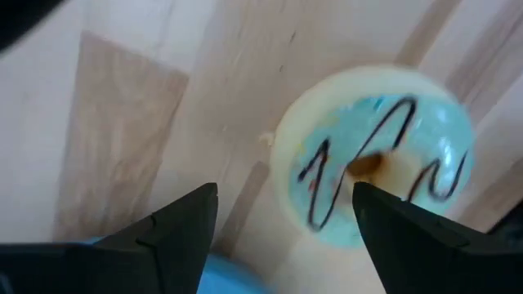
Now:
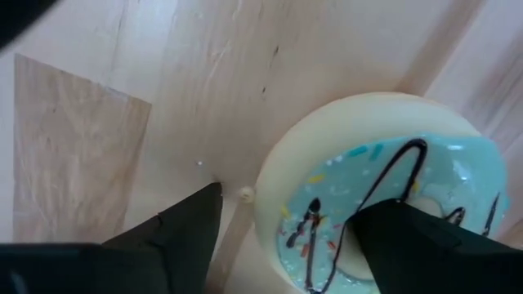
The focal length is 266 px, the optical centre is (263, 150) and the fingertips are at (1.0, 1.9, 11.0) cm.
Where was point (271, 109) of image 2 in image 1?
[287, 83]
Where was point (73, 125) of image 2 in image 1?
[121, 93]
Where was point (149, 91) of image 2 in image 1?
[188, 65]
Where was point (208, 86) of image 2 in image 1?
[237, 63]
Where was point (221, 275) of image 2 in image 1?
[234, 234]
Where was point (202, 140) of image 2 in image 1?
[227, 107]
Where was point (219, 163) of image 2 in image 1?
[241, 127]
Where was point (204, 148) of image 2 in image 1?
[229, 114]
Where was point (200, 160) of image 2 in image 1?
[225, 124]
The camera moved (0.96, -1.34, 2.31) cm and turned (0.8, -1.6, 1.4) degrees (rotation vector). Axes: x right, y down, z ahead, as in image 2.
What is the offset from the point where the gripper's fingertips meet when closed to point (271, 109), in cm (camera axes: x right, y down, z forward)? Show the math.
In image 1: (287, 83)
Lens distortion: small
With the camera's turn undone = (287, 83) rotated by (-0.8, 1.6, -1.4) degrees = (293, 86)
Disparity in y = 86 − 109 = -23 px
Pixels from centre = 86 − 150 = -64 px
Depth = (focal length × move down − pixels from centre × move ahead) / disparity = (266 × (-1.34) − (-64) × 2.31) / (-23) = (-356.44 − (-147.84)) / (-23) = -208.6 / (-23) = 9.1 cm
Right of the camera = (x − centre x) × depth / focal length = (271 − 263) × 9.1 / 266 = 0.3 cm
Down from the camera = (y − centre y) × depth / focal length = (109 − 150) × 9.1 / 266 = -1.4 cm
Offset = (right, down, depth) − fingertips = (0.3, -1.4, 9.1) − (1.0, 1.9, 11.0) = (-0.7, -3.3, -1.9) cm
Would closing now pinch that exact spot? no
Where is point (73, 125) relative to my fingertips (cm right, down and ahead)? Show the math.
In image 1: (121, 93)
Lens distortion: small
With the camera's turn undone = (121, 93) rotated by (-0.8, 1.6, -1.4) degrees = (130, 101)
Disparity in x = 130 − 73 = 57 px
Pixels from centre = 130 − 263 = -133 px
Depth = (focal length × move right − pixels from centre × move ahead) / disparity = (266 × 0.96 − (-133) × 2.31) / 57 = (255.36 − (-307.23)) / 57 = 562.59 / 57 = 9.9 cm
Right of the camera ≈ -7.2 cm
Down from the camera ≈ -0.9 cm
Offset = (right, down, depth) − fingertips = (-7.2, -0.9, 9.9) − (1.0, 1.9, 11.0) = (-8.2, -2.8, -1.1) cm
Would closing now pinch that exact spot? no
